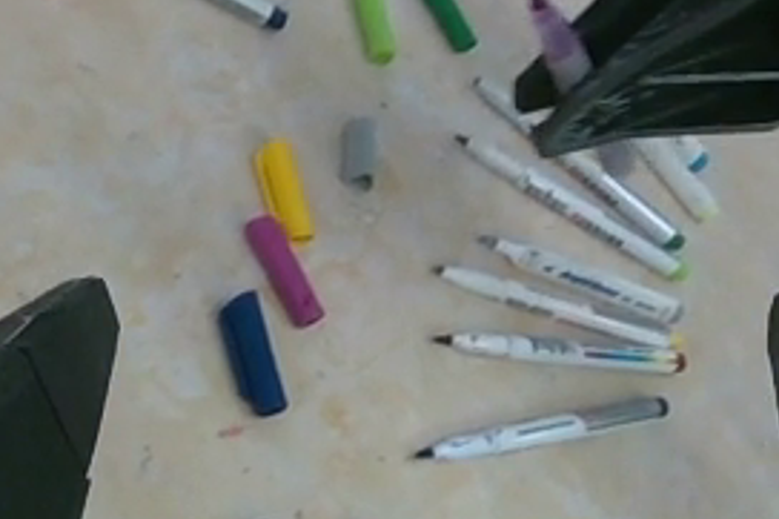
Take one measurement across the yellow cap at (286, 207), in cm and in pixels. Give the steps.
True span ≈ 4.0 cm
Edge pixels: (269, 143), (296, 243)
Span in pixels = √((296 - 269)² + (243 - 143)²) = 104 px
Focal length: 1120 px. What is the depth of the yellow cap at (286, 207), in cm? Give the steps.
Depth = focal length · true span / span in pixels = 1120 · 4.0 / 104 = 43.1 cm
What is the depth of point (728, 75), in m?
0.328
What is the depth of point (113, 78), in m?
0.407
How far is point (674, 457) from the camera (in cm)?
47.6
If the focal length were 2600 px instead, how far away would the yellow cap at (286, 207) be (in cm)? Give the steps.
Depth = focal length · true span / span in pixels = 2600 · 4.0 / 104 = 100.0 cm
